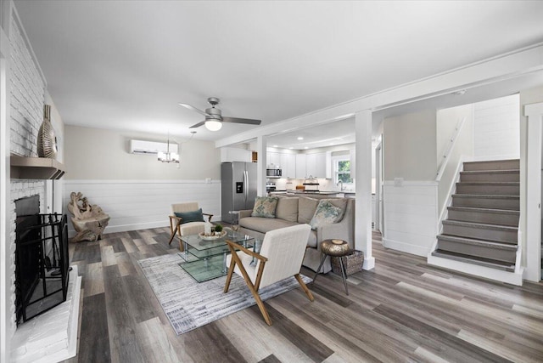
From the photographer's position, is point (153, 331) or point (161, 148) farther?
point (161, 148)

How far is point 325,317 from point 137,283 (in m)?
2.35

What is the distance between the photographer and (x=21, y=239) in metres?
1.86

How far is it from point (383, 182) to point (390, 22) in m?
3.36

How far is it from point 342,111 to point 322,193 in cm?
396

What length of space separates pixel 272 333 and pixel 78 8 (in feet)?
9.69

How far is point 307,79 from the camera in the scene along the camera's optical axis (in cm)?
298

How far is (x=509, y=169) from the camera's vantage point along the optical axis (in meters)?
4.50

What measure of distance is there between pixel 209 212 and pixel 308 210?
4.07m

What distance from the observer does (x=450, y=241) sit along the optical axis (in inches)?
149

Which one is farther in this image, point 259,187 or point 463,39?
point 259,187

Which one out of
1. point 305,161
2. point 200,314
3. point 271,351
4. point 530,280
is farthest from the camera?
point 305,161

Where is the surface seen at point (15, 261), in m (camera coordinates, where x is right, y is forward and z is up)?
(-1.91, 1.78, -0.59)

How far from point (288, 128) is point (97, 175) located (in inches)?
182

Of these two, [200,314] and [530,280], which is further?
[530,280]

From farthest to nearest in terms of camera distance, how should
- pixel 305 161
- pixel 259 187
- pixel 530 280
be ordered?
1. pixel 305 161
2. pixel 259 187
3. pixel 530 280

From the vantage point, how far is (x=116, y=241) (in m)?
5.02

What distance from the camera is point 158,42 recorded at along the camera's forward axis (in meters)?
2.15

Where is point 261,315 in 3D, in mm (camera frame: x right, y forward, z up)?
(-96, 2352, -1323)

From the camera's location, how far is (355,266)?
3363 mm

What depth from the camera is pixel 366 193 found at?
11.6 ft

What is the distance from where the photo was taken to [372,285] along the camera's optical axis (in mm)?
3000

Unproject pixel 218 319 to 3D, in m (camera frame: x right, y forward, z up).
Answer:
(-0.51, 2.28, -1.31)
